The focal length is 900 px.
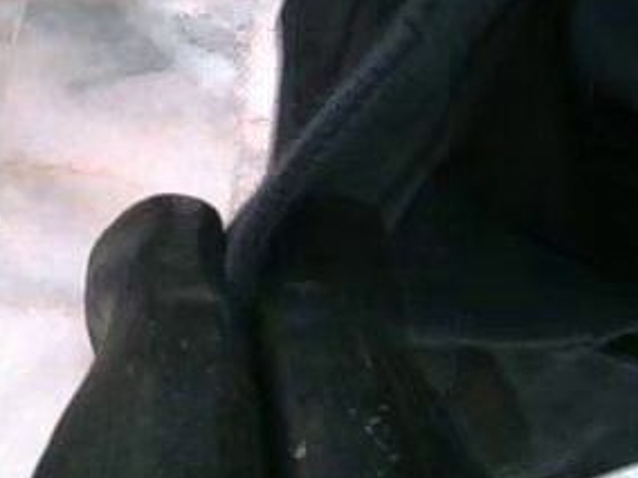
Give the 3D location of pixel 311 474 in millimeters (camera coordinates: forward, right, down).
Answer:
(60, -1, 15)

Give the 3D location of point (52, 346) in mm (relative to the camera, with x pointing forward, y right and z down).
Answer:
(765, -233, 96)

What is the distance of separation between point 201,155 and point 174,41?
0.426ft

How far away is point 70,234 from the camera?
0.803 m

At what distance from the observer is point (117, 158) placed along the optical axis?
2.717ft

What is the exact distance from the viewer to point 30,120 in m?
0.849

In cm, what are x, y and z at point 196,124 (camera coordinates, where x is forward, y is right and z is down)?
(83.5, -11.6, -10.6)

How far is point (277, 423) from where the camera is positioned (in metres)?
0.063

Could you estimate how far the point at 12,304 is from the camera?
2.564ft

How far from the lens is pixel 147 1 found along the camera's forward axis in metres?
0.887

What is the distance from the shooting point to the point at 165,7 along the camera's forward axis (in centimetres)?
88.2

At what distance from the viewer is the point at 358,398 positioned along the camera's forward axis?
0.063m

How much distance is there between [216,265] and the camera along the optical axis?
0.078m
